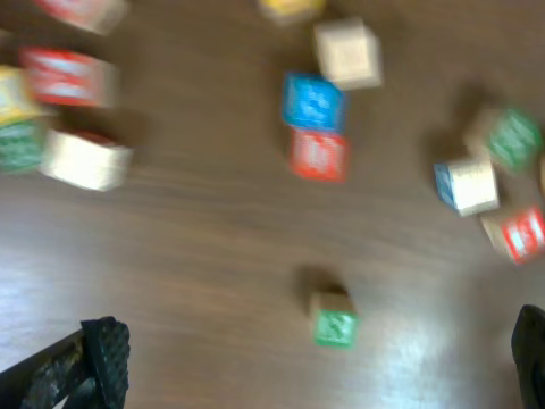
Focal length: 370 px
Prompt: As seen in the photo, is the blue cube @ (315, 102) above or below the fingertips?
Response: above

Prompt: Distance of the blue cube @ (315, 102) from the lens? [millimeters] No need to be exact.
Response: 236

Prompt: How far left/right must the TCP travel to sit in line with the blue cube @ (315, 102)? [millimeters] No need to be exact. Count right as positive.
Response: 4

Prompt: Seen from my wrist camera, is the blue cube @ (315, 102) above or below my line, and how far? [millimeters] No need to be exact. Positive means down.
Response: -27

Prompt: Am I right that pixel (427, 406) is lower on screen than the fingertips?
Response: yes

